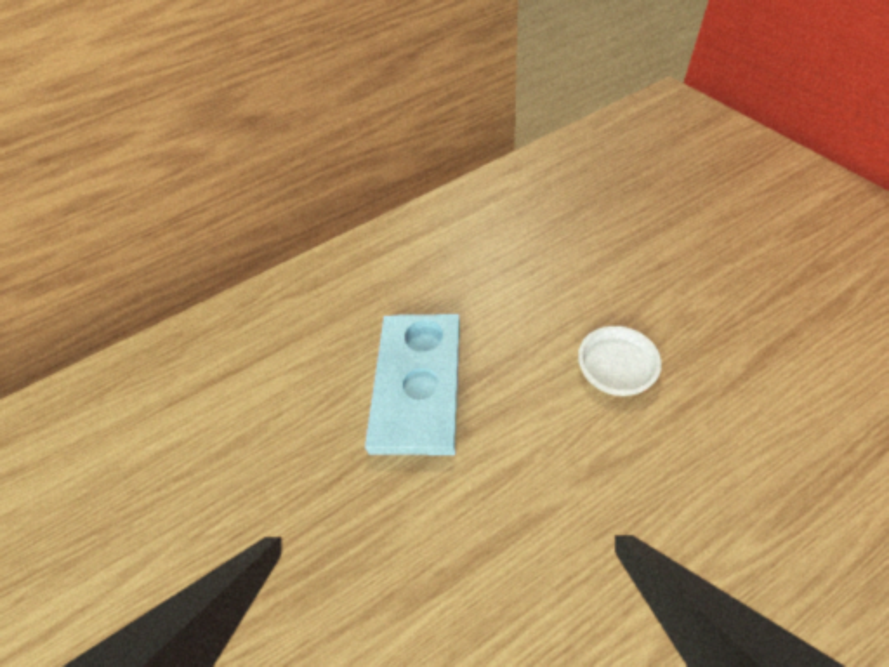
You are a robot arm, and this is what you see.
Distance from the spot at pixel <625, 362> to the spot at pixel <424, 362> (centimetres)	15.5 cm
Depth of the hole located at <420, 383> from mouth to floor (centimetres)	0.5 cm
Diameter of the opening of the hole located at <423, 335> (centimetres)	3.2 cm
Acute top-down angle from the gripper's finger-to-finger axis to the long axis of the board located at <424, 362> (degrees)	87°
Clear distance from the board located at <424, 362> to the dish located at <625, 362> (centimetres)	9.2 cm
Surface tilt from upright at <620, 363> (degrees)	90°
